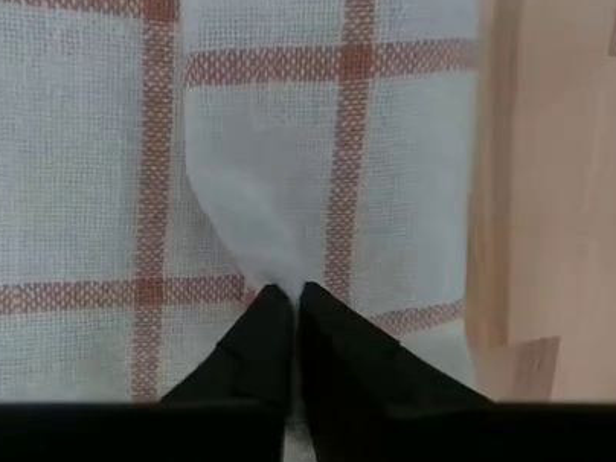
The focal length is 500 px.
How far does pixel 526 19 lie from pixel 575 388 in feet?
0.421

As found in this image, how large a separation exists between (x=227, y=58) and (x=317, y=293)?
0.055 meters

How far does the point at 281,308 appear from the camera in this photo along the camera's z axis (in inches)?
3.56

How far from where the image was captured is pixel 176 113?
0.352ft

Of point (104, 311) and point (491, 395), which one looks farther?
point (491, 395)

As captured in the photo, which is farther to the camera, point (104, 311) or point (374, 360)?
point (104, 311)

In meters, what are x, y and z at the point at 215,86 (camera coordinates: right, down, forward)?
(-0.021, -0.032, 0.108)

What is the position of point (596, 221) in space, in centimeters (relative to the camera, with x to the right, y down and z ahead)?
(9.3, -0.3, 17.1)

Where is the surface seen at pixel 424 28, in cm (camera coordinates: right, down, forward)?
(2.8, -5.0, 12.3)

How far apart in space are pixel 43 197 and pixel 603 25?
16.0 centimetres

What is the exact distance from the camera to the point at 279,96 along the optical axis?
0.373ft

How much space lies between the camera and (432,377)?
0.222 feet

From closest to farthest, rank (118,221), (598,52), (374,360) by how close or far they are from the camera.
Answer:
(374,360), (118,221), (598,52)

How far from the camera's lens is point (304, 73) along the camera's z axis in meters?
0.114

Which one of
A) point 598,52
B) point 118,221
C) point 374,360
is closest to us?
point 374,360

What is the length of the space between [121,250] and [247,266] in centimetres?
3.0

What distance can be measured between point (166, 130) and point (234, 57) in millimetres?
22

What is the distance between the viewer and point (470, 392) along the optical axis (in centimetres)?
6.4

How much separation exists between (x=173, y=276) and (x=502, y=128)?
3.97 inches

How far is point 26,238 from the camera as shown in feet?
0.331

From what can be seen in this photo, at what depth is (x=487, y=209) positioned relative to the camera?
0.152 meters

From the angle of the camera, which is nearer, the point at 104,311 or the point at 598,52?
the point at 104,311

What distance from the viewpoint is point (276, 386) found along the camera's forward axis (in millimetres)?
63
